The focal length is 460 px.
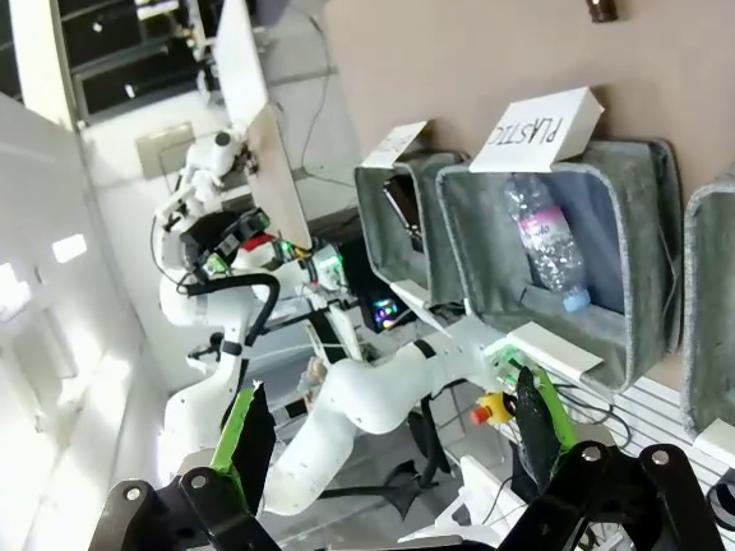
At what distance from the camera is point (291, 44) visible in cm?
202.5

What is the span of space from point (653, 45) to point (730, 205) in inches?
6.18

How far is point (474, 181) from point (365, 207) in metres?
0.357

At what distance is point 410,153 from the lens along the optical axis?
2.540 ft

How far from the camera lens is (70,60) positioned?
4212 mm

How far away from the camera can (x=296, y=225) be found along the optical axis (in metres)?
1.948

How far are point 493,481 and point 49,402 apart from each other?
267.8 centimetres

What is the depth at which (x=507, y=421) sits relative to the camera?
3.373 feet

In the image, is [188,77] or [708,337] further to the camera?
[188,77]

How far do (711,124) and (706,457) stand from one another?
388mm

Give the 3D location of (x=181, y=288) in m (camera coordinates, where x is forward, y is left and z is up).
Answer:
(0.728, 0.308, -0.022)

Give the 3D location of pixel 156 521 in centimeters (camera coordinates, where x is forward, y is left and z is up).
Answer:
(8.8, 4.9, -5.6)

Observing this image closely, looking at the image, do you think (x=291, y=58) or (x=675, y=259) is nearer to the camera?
(x=675, y=259)

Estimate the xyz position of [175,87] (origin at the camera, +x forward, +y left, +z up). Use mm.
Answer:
(4925, 2308, 2254)

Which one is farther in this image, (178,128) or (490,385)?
(178,128)

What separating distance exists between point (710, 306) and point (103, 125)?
19.344 feet

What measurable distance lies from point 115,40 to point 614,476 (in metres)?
5.953

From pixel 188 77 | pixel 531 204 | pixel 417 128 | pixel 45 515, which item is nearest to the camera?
pixel 531 204

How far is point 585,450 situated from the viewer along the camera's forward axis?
0.314ft

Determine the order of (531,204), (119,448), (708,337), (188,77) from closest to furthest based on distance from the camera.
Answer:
1. (708,337)
2. (531,204)
3. (119,448)
4. (188,77)

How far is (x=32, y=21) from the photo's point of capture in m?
3.549

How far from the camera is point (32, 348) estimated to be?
2.414m

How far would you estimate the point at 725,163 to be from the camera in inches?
11.55
